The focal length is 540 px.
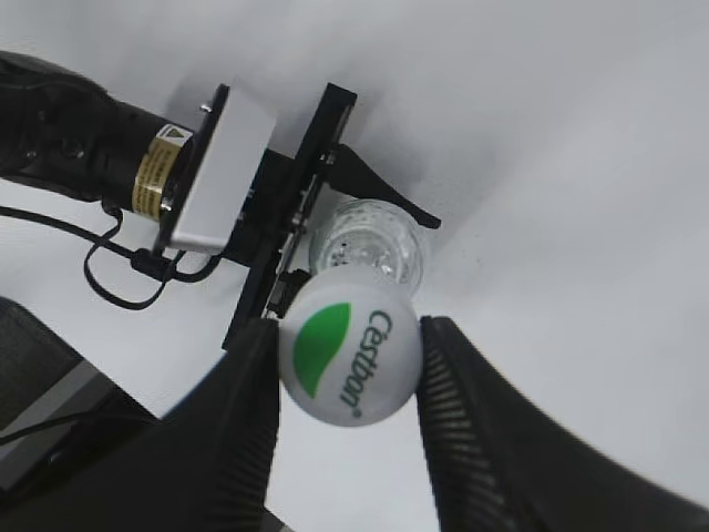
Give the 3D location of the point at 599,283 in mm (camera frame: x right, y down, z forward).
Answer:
(156, 24, 351)

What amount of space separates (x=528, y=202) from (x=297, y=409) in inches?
8.19

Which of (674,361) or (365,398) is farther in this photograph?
(674,361)

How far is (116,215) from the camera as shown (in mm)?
311

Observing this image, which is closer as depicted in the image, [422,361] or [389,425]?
[422,361]

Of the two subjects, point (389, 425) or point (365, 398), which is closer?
point (365, 398)

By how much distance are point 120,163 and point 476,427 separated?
0.255 meters

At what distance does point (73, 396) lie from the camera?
804mm

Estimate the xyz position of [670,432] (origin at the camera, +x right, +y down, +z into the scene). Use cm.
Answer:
(20.0, 11.9, 34.9)

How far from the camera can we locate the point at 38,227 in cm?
38.7

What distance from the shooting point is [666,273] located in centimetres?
34.6

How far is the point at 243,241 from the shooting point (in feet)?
0.927

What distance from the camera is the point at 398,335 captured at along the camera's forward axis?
109 mm

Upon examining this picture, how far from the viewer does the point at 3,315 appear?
4.448 ft

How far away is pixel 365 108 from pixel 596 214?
0.539 ft

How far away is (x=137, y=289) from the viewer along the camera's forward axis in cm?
38.2

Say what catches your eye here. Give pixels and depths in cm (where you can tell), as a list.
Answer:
- white cap (349,347): 10.9 cm
- bottle (370,246)

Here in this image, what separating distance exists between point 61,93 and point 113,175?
4.5 cm
